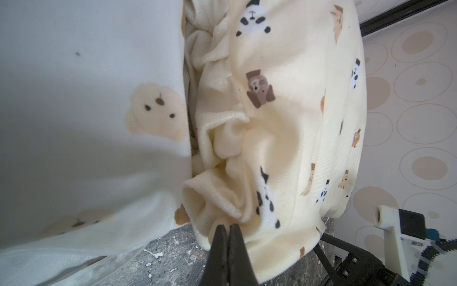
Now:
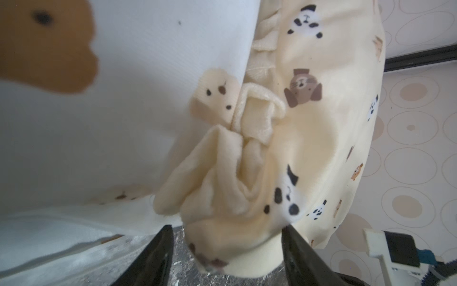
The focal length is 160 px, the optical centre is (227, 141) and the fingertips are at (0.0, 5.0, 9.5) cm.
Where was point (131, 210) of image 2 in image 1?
[101, 232]
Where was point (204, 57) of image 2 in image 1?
[126, 77]
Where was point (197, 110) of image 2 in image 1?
[140, 128]
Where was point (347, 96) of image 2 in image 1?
[300, 88]
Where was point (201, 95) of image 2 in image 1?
[139, 112]
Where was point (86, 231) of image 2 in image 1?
[68, 257]
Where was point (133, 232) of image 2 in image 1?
[111, 252]
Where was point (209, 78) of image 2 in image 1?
[142, 93]
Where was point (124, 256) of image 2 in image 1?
[111, 273]
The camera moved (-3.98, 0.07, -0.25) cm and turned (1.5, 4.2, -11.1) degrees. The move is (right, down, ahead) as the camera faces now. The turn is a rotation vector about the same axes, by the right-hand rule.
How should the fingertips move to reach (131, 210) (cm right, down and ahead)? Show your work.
Same point in image 1: (101, 232)
Lens distortion: small
Without the rotation = (101, 232) rotated by (-1.5, -4.2, 11.1) degrees = (61, 215)
Shift in x = 61 - 131 = -70 px
Pixels from centre = 61 - 227 = -166 px
Depth = (focal length · move right - pixels from centre · move ahead) / shift = (160 · (-3.98) - (-166) · (-0.25)) / (-70) = (-636.8 - 41.5) / (-70) = -678.3 / (-70) = 9.7 cm
Right of the camera ≈ -5.8 cm
Down from the camera ≈ 3.9 cm
From the fingertips = (right, down, depth) - fingertips = (-5.8, 3.9, 9.7) - (0.0, 5.0, 9.5) = (-5.8, -1.1, 0.2) cm
Would closing now pinch that exact spot? no
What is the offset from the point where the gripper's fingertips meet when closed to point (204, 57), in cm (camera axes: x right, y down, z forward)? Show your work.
Same point in image 1: (126, 77)
Lens distortion: small
Without the rotation = (126, 77) rotated by (-1.5, -4.2, 11.1) degrees = (125, 59)
Shift in x = 125 - 204 = -79 px
Pixels from centre = 125 - 227 = -102 px
Depth = (focal length · move right - pixels from centre · move ahead) / shift = (160 · (-3.98) - (-102) · (-0.25)) / (-79) = (-636.8 - 25.5) / (-79) = -662.3 / (-79) = 8.4 cm
Right of the camera ≈ -1.2 cm
Down from the camera ≈ -4.2 cm
From the fingertips = (right, down, depth) - fingertips = (-1.2, -4.2, 8.4) - (0.0, 5.0, 9.5) = (-1.2, -9.2, -1.1) cm
Would closing now pinch that exact spot? no
